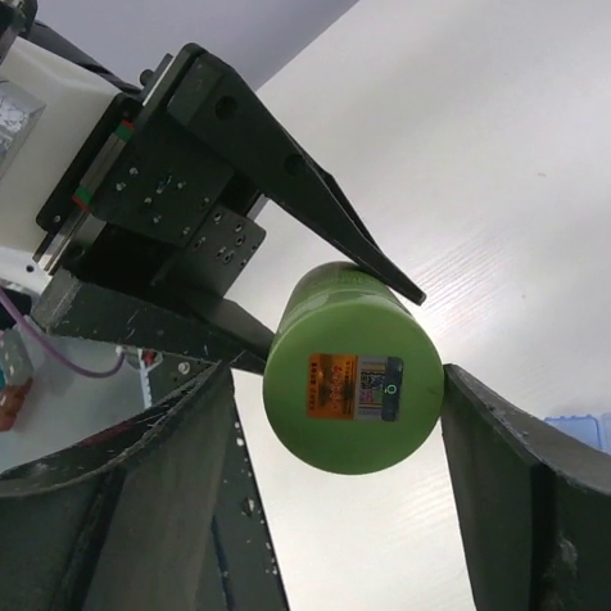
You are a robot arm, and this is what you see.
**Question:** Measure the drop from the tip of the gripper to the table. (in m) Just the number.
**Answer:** 0.290

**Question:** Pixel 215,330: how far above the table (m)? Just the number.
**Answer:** 0.285

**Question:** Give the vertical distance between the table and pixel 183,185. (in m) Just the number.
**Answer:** 0.314

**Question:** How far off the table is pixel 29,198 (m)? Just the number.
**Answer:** 0.351

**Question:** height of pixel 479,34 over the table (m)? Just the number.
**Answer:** 0.000

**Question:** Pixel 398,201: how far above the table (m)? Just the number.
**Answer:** 0.000

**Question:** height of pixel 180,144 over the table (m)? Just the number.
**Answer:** 0.325

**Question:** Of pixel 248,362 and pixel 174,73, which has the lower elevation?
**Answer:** pixel 248,362

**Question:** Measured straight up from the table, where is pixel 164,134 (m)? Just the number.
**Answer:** 0.333

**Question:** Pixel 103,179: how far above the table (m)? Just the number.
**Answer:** 0.341

